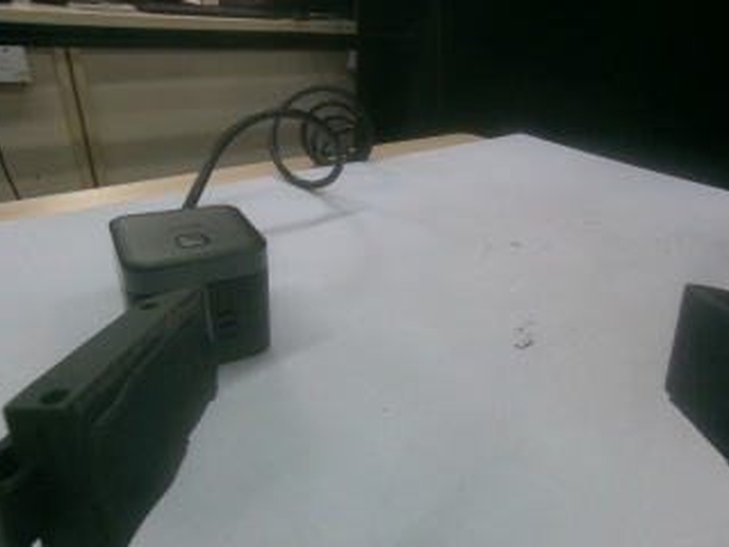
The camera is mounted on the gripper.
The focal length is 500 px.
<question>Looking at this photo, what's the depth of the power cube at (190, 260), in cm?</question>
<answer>about 20.6 centimetres</answer>
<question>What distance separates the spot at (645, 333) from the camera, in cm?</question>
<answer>about 27.9 centimetres</answer>
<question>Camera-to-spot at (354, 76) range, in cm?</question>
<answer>about 182.1 centimetres</answer>
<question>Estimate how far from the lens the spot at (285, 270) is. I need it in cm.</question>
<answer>about 32.0 centimetres</answer>
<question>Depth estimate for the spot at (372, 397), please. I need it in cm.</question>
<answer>about 22.3 centimetres</answer>
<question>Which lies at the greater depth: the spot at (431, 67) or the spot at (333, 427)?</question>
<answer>the spot at (431, 67)</answer>
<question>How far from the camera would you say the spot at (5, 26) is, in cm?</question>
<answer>about 114.9 centimetres</answer>
